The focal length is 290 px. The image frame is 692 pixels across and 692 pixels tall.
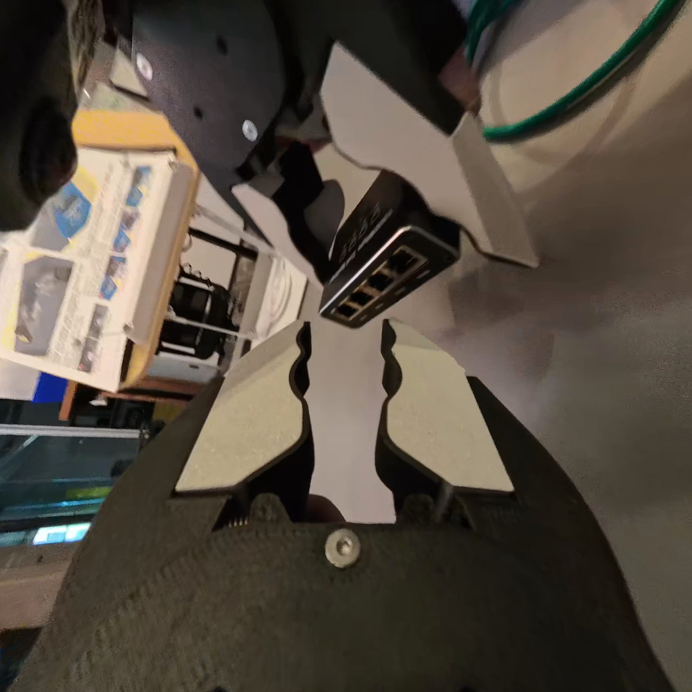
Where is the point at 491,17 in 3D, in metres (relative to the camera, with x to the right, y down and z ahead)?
(0.103, -0.234, 0.206)

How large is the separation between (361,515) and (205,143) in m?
0.241

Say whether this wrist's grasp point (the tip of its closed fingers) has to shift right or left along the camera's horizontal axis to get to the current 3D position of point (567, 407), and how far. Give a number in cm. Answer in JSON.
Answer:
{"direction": "right", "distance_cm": 9.7}

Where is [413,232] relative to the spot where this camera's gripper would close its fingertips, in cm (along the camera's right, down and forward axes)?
(2.4, -3.0, -3.8)

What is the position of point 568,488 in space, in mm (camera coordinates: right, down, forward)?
(47, 30, 61)

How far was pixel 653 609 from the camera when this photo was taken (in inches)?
3.78

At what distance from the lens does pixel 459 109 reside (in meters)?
0.085

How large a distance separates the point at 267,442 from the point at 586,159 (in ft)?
0.629

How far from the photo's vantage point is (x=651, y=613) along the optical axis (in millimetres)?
97

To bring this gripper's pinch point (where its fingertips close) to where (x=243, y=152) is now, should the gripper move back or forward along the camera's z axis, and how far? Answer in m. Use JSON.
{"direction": "back", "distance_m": 0.025}

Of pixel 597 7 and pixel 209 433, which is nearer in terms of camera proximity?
pixel 209 433

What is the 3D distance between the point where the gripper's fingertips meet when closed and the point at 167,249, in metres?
0.293

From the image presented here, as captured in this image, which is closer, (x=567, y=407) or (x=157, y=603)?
(x=157, y=603)

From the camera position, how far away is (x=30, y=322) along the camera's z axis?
0.359 meters

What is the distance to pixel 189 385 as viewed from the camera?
101.26 inches

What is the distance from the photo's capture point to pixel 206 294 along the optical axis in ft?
7.333

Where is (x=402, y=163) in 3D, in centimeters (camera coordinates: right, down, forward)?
(1.9, -6.2, 9.8)

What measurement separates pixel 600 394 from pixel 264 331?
0.429m

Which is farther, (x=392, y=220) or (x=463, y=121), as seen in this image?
(x=392, y=220)

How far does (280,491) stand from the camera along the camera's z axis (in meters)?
0.071

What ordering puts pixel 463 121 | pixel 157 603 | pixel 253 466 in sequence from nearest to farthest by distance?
pixel 157 603 → pixel 253 466 → pixel 463 121

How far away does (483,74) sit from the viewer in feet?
0.685

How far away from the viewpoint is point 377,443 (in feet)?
0.274

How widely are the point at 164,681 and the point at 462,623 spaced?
0.040 m

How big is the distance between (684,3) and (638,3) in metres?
0.023

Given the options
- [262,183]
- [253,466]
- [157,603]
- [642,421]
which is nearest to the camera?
[157,603]
